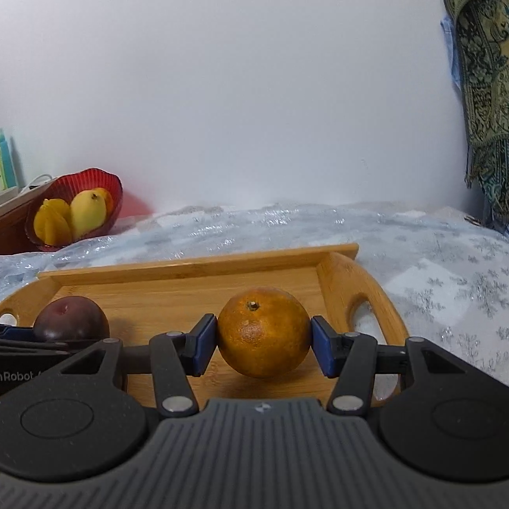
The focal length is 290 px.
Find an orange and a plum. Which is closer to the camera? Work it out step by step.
Orange: pixel (263, 331), depth ~ 12.4 cm
Plum: pixel (71, 316), depth ~ 16.7 cm
Compare the depths: 12.4 < 16.7
Answer: orange
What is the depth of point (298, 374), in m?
0.17
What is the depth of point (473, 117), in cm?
40.9
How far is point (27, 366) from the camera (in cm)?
8.7
